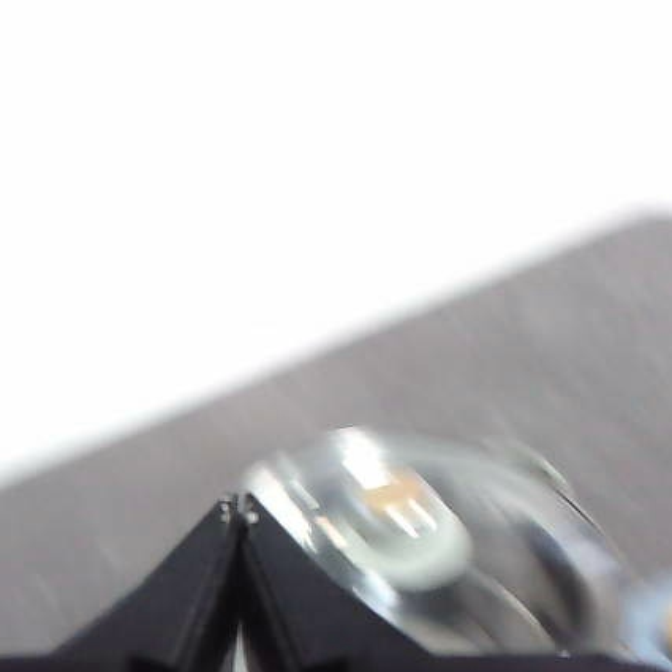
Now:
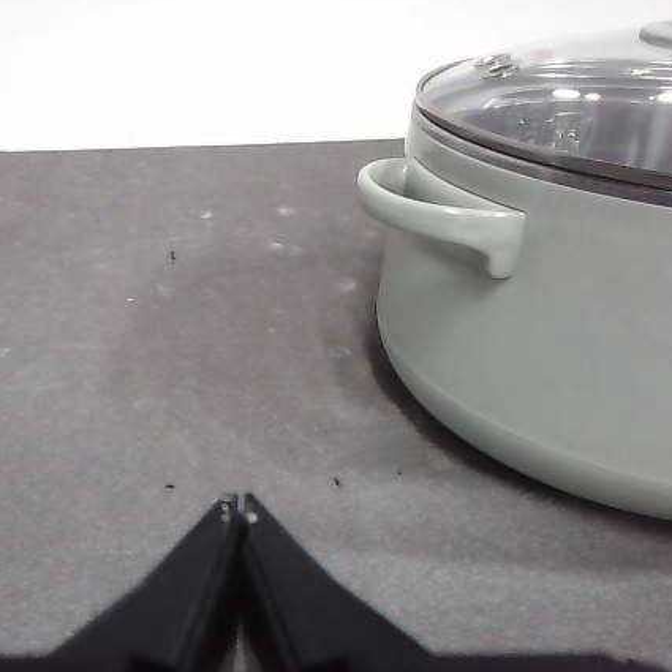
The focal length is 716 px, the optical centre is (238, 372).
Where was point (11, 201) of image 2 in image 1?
out of view
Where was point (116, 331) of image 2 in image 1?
out of view
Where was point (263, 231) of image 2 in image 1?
[92, 592]
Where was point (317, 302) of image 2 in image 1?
out of view
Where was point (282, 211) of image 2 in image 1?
[101, 554]
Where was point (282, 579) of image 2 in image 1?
on the gripper
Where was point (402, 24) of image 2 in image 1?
[143, 325]
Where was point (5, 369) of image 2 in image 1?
out of view
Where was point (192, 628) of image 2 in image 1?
on the gripper
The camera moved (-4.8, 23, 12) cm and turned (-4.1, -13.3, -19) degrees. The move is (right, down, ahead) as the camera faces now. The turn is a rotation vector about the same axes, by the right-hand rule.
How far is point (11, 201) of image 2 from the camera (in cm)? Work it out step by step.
In image 1: out of view, so can't triangulate
Depth ~ 61.8 cm
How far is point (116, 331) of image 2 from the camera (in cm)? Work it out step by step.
In image 1: out of view, so can't triangulate
Depth ~ 42.6 cm
